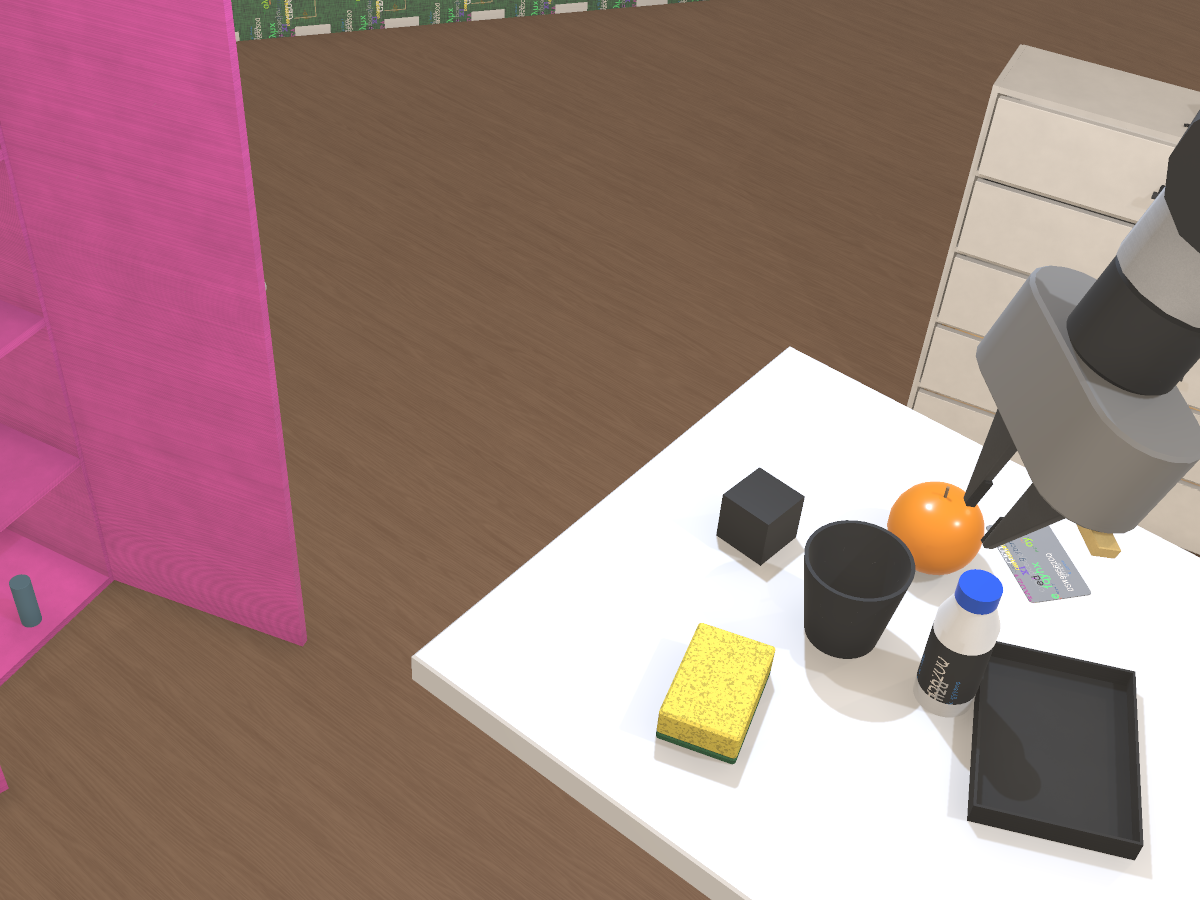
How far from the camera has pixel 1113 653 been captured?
1094 millimetres

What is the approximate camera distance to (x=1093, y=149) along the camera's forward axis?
83.28 inches

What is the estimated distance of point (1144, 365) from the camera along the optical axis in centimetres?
58.2

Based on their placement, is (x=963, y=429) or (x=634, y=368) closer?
(x=963, y=429)

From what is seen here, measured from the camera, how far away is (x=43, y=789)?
6.515 ft

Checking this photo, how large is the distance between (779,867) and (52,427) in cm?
148.2

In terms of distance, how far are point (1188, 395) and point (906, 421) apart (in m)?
1.200

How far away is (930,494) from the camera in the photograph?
3.650ft

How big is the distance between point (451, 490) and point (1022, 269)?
3.319 ft

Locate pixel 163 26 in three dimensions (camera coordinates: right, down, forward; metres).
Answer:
(-0.469, -0.455, 1.543)

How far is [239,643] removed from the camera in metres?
2.195

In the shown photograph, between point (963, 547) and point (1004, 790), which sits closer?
point (1004, 790)

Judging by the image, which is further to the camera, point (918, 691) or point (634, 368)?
point (634, 368)

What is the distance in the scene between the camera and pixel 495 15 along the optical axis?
3.785 metres

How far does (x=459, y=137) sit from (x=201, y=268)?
166.5 centimetres

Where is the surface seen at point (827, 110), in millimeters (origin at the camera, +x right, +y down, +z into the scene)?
(560, -836, 3534)

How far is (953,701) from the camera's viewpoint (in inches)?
40.40
